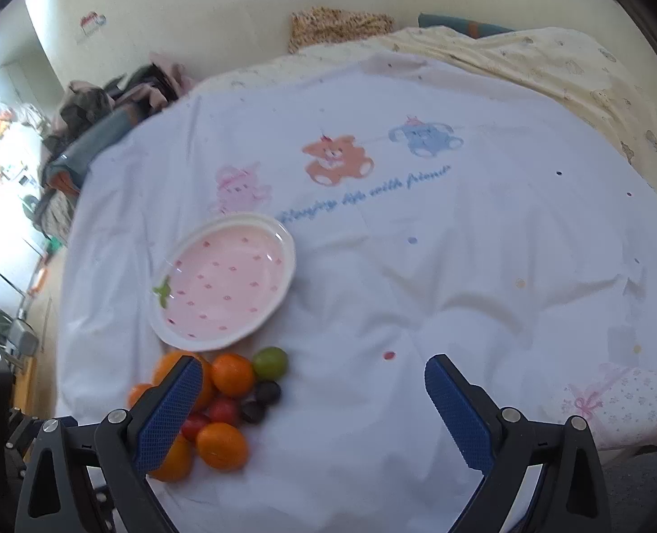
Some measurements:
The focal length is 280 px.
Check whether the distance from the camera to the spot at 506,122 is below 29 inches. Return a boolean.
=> true
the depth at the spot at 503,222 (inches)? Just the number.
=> 11.1
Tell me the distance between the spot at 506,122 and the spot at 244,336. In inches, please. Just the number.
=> 23.7
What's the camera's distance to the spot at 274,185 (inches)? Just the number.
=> 16.3
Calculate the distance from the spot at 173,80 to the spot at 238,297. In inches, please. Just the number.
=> 51.9
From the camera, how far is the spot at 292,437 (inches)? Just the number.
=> 7.7
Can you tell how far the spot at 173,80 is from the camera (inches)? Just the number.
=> 37.9
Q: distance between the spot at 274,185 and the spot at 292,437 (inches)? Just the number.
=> 13.8
